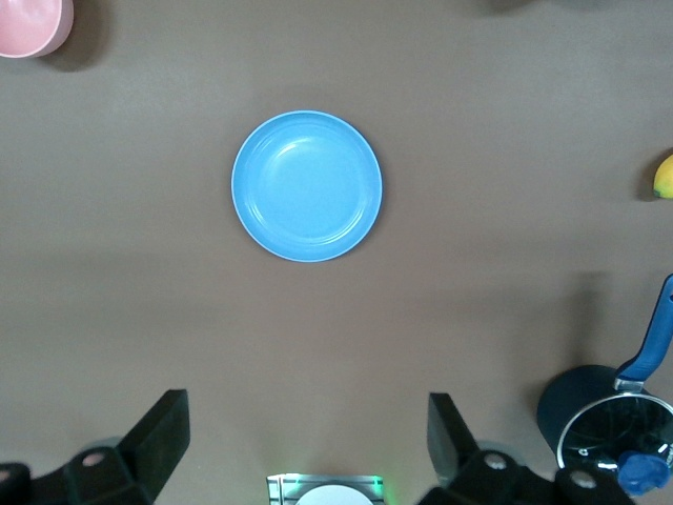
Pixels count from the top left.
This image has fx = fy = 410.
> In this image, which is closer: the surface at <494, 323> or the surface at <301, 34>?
the surface at <301, 34>
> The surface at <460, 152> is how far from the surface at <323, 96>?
19.4 centimeters
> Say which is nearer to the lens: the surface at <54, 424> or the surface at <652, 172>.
the surface at <652, 172>
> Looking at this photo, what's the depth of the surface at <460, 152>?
53.8 centimeters
